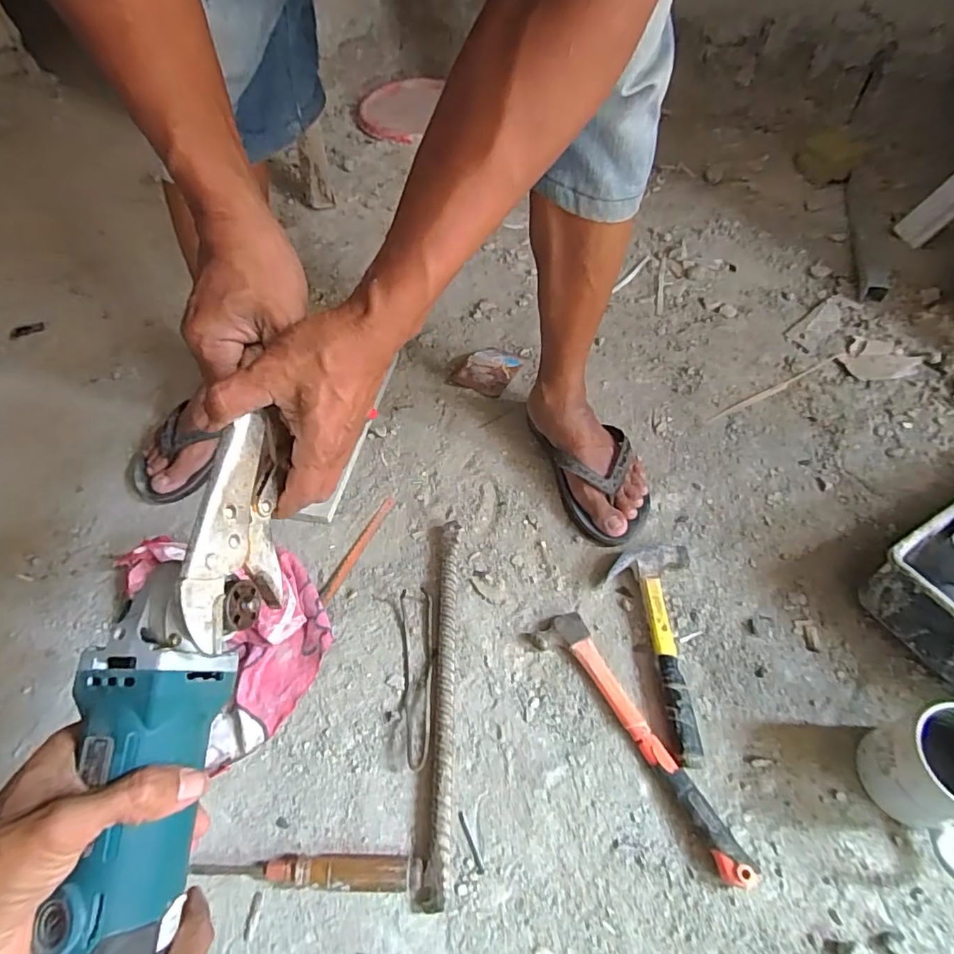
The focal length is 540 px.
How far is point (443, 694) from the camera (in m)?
0.53
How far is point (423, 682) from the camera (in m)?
0.55
